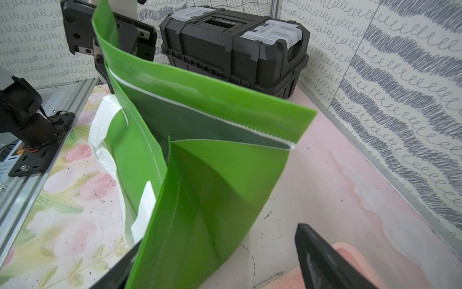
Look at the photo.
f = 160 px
The separation between the fingertips and the black toolbox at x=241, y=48 measures 339 millimetres.
